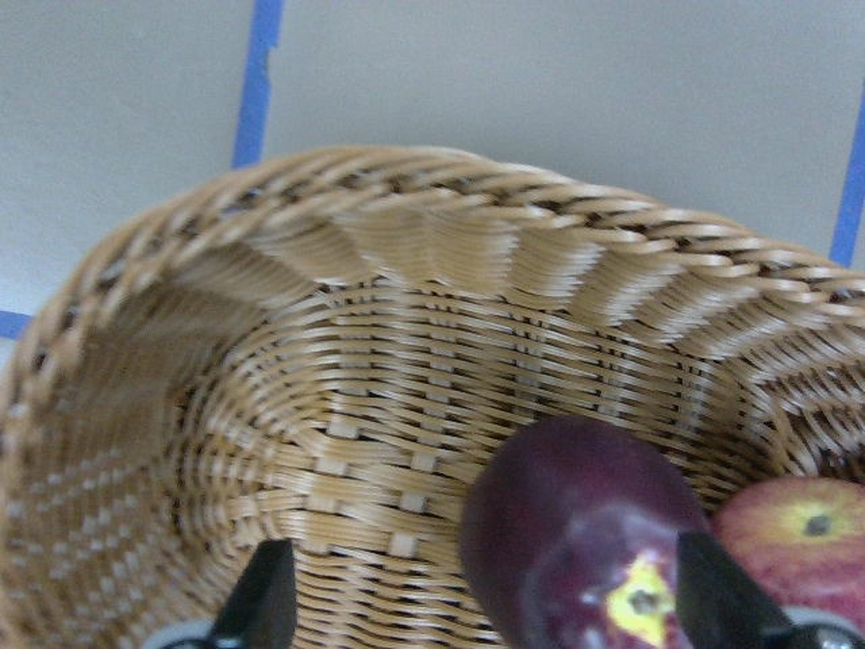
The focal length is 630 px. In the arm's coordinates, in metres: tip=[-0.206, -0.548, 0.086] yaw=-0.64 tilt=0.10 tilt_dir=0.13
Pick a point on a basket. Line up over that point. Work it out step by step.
Basket: at (299, 352)
Going straight down, the gripper lands at: (462, 498)
Error right in the image ~ -0.054 m
Error up in the image ~ 0.047 m
Image right, in the arm's axes = (cos(yaw), sin(yaw)) = (cos(-0.64), sin(-0.64)) = (0.802, -0.597)
Image up, in the arm's axes = (-sin(yaw), cos(yaw)) = (0.597, 0.802)
Move = error right * image right + error up * image up = -0.054 * (0.802, -0.597) + 0.047 * (0.597, 0.802) = (-0.015, 0.070) m
Goal = tip + move = (-0.206, -0.548) + (-0.015, 0.070) = (-0.221, -0.478) m
Distance to move = sqrt((-0.015)**2 + 0.070**2) = 0.072 m
Lined up to begin with (within 0.02 m)? 0.072 >= 0.02, so no
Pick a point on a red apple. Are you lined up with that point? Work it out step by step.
Red apple: at (577, 510)
Going straight down, the gripper lands at: (462, 498)
Error right in the image ~ 0.029 m
Error up in the image ~ 0.005 m
Image right, in the arm's axes = (cos(yaw), sin(yaw)) = (cos(-0.64), sin(-0.64)) = (0.802, -0.597)
Image up, in the arm's axes = (-sin(yaw), cos(yaw)) = (0.597, 0.802)
Move = error right * image right + error up * image up = 0.029 * (0.802, -0.597) + 0.005 * (0.597, 0.802) = (0.026, -0.013) m
Goal = tip + move = (-0.206, -0.548) + (0.026, -0.013) = (-0.180, -0.561) m
Distance to move = sqrt(0.026**2 + (-0.013)**2) = 0.029 m
Lined up (within 0.02 m)? 0.029 >= 0.02, so no
